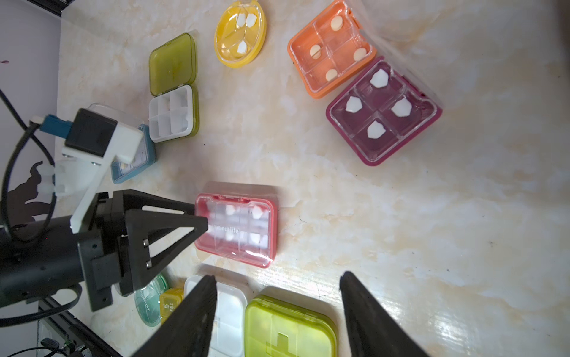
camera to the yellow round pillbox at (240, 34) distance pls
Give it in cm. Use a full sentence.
The yellow round pillbox at (240, 34) sits 25 cm from the camera.
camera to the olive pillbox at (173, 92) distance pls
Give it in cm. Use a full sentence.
The olive pillbox at (173, 92) sits 30 cm from the camera.
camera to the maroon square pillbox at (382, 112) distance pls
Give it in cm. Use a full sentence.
The maroon square pillbox at (382, 112) sits 18 cm from the camera.
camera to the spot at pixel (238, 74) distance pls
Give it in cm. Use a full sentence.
The spot at pixel (238, 74) sits 26 cm from the camera.
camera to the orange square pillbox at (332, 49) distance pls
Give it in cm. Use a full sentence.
The orange square pillbox at (332, 49) sits 20 cm from the camera.
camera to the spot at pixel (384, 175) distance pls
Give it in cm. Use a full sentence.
The spot at pixel (384, 175) sits 18 cm from the camera.
